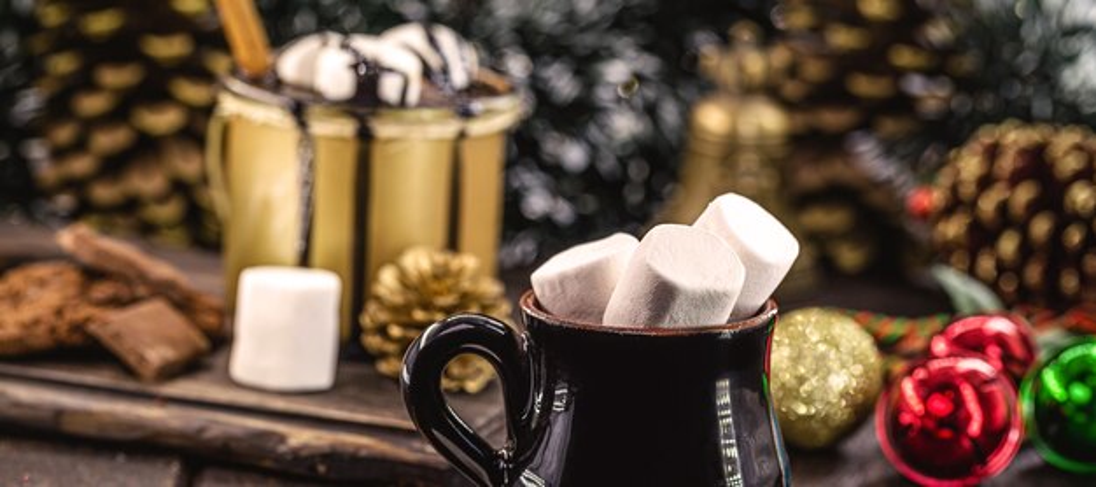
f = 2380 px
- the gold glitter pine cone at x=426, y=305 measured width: 4.2 cm.
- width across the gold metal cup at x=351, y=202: 8.7 cm.
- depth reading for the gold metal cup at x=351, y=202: 70.6 cm.
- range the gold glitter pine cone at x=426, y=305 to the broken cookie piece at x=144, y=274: 9.1 cm.
